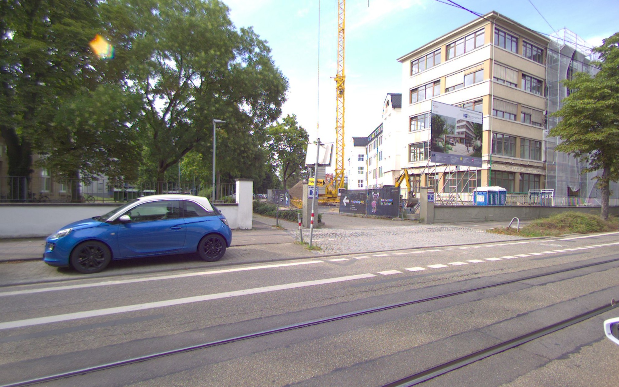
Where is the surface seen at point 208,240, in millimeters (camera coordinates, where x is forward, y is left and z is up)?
(7308, 2378, -994)

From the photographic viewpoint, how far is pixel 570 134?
61.8 feet

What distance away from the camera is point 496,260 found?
7658 mm

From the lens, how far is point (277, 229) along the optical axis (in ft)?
40.3

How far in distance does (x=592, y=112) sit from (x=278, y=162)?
31527mm

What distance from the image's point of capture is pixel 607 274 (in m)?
6.31

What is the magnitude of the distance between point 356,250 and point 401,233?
15.0ft

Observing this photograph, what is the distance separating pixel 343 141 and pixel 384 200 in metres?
23.0

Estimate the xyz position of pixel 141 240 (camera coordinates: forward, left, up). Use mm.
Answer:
(6566, 3526, -883)

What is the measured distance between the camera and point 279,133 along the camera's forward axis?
4077 centimetres

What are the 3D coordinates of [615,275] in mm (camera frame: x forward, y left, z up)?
(6192, -5917, -1501)

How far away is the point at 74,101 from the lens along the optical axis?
14115 mm

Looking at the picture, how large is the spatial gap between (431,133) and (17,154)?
23.4 meters

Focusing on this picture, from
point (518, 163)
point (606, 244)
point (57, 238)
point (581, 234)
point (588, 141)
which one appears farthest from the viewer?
point (518, 163)

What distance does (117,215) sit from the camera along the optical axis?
6373mm

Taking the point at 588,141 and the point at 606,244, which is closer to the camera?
the point at 606,244

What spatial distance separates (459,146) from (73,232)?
20.0m

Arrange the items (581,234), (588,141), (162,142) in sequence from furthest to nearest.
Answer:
(588,141) > (162,142) > (581,234)

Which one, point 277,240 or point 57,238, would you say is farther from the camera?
point 277,240

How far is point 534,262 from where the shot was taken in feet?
24.4

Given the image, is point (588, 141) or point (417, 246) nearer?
point (417, 246)

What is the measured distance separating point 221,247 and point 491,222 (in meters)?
16.6

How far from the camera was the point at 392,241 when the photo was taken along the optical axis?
10779 mm
